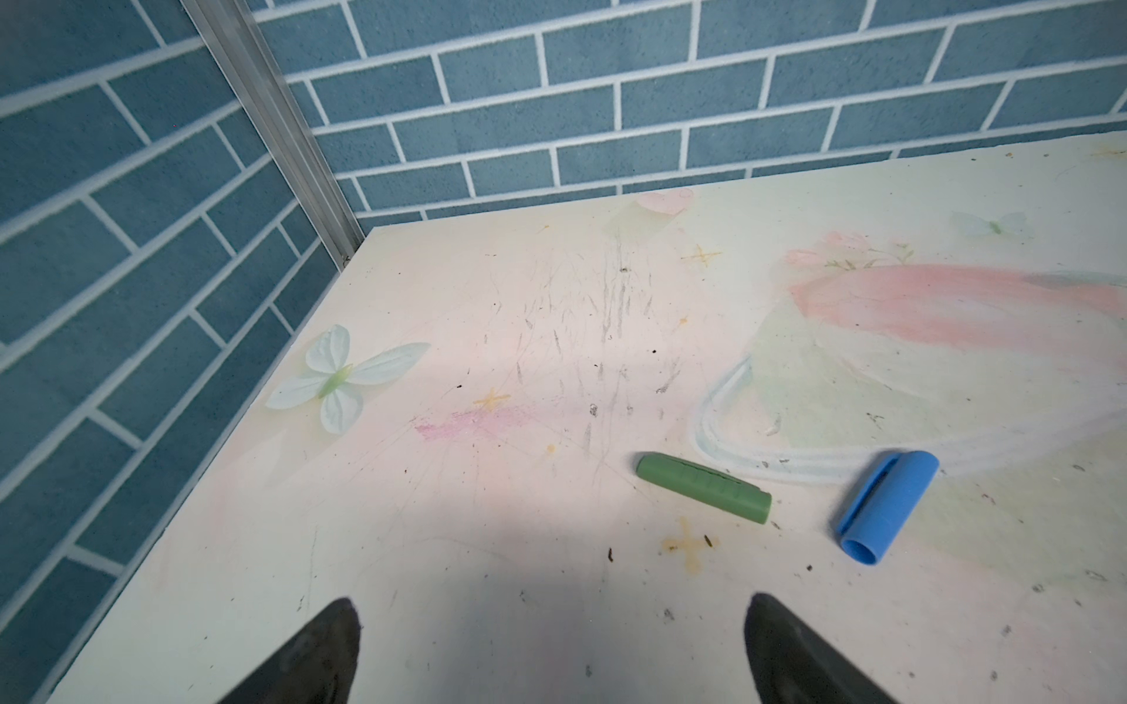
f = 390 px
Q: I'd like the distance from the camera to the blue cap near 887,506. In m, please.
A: 0.165
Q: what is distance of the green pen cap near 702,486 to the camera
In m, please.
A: 0.185
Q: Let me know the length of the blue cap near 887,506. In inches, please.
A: 2.3
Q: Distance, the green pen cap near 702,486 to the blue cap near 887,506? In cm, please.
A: 7.3
